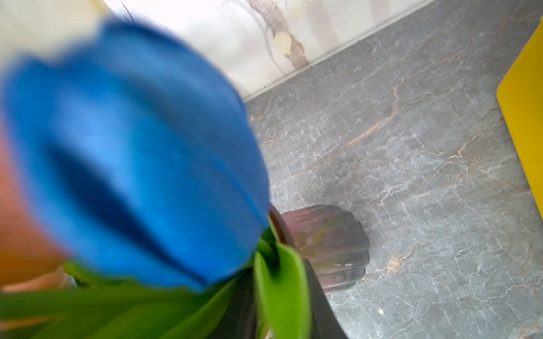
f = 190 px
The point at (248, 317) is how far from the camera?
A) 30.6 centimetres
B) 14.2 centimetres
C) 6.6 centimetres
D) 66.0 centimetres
C
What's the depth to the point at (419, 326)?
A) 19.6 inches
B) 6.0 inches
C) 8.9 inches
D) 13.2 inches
C
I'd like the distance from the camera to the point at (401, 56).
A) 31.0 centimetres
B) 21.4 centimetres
A
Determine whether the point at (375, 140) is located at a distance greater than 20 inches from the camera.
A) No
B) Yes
A
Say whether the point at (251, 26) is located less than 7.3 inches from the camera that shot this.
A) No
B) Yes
A
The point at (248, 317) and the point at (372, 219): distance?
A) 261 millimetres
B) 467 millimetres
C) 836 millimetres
A
